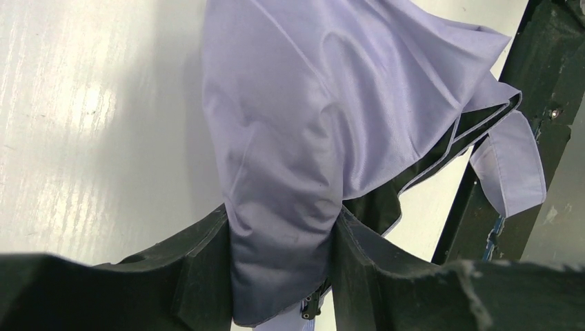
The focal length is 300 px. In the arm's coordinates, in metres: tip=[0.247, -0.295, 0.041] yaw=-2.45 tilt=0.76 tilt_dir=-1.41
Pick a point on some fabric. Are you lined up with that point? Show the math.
Fabric: pixel (344, 79)
Where the gripper would land, going straight down: (265, 184)
Error right in the image ~ 0.002 m
Error up in the image ~ 0.057 m
Image right, in the arm's axes = (cos(yaw), sin(yaw)) = (cos(-2.45), sin(-2.45)) = (-0.770, -0.638)
Image up, in the arm's axes = (-sin(yaw), cos(yaw)) = (0.638, -0.770)
Move = error right * image right + error up * image up = 0.002 * (-0.770, -0.638) + 0.057 * (0.638, -0.770) = (0.035, -0.045) m
New position = tip + move = (0.247, -0.295) + (0.035, -0.045) = (0.282, -0.340) m
Length of the move = sqrt(0.035**2 + (-0.045)**2) = 0.057 m
Lined up (within 0.02 m)? 0.057 >= 0.02, so no
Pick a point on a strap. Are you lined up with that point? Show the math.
Strap: pixel (504, 161)
Where the gripper would land, going straight down: (265, 184)
Error right in the image ~ 0.218 m
Error up in the image ~ -0.005 m (measured in the arm's xy plane; from this camera angle, the point appears above the landing spot)
Image right, in the arm's axes = (cos(yaw), sin(yaw)) = (cos(-2.45), sin(-2.45)) = (-0.770, -0.638)
Image up, in the arm's axes = (-sin(yaw), cos(yaw)) = (0.638, -0.770)
Move = error right * image right + error up * image up = 0.218 * (-0.770, -0.638) + (-0.005) * (0.638, -0.770) = (-0.171, -0.135) m
New position = tip + move = (0.247, -0.295) + (-0.171, -0.135) = (0.076, -0.430) m
Length of the move = sqrt((-0.171)**2 + (-0.135)**2) = 0.218 m
Lined up (within 0.02 m)? 0.218 >= 0.02, so no
